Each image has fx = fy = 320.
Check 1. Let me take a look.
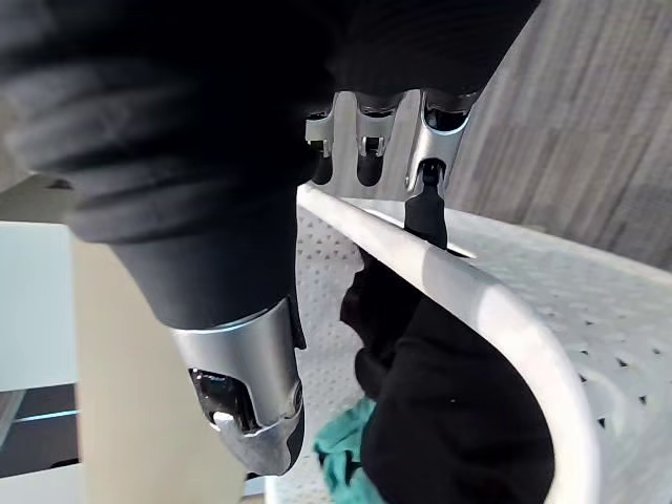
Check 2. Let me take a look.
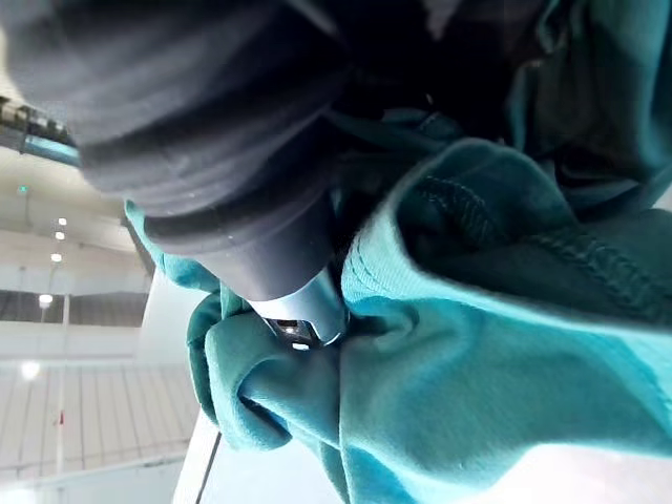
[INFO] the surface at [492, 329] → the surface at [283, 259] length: 2.0 inches
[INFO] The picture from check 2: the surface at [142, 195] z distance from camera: 2.5 inches
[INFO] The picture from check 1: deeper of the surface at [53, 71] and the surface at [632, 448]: the surface at [632, 448]
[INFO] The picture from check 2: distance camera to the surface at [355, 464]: 3.0 inches
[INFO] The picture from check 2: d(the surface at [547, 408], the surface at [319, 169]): 2.7 inches
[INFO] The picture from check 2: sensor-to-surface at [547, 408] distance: 2.6 inches
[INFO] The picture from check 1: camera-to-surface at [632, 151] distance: 18.8 inches
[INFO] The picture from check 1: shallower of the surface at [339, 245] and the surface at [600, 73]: the surface at [339, 245]
